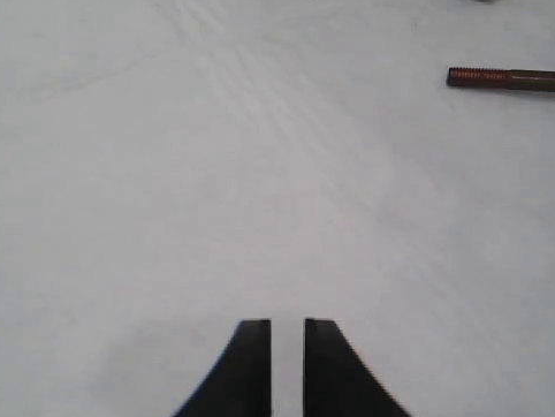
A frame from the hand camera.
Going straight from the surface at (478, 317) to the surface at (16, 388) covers 162 mm.
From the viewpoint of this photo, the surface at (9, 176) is 248 mm away.
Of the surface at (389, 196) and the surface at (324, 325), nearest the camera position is the surface at (324, 325).
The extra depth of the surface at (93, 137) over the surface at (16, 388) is 69 mm.
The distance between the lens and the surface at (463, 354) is 197 mm.
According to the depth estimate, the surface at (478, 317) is 206 mm from the camera.
